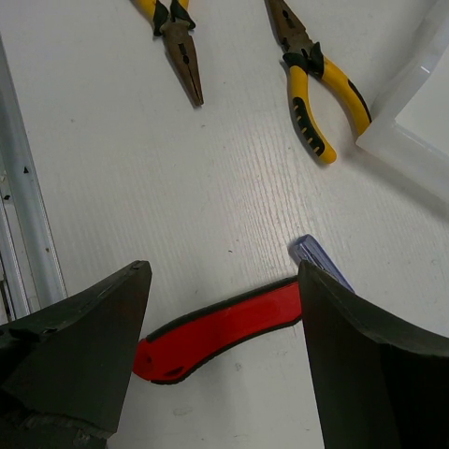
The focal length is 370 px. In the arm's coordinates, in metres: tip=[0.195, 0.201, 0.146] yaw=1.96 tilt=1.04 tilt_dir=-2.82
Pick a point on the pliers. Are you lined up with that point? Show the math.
Pliers: at (304, 56)
Where the gripper would land if lowered vertically: (211, 277)
Gap right in the picture ≈ 0.072 m
Gap up in the picture ≈ 0.180 m
Picture right, in the arm's axes = (cos(yaw), sin(yaw)) = (cos(1.96), sin(1.96)) = (-0.379, 0.925)
Picture up, in the arm's axes = (-sin(yaw), cos(yaw)) = (-0.925, -0.379)
Move = gap right × picture right + gap up × picture up = 0.072 × (-0.379, 0.925) + 0.180 × (-0.925, -0.379) = (-0.194, -0.002) m
New position = tip + move = (0.195, 0.201) + (-0.194, -0.002) = (0.001, 0.199) m
Length of the move = √((-0.194)² + (-0.002)²) = 0.194 m
Lined up (within 0.02 m)? 0.194 ≥ 0.02, so no
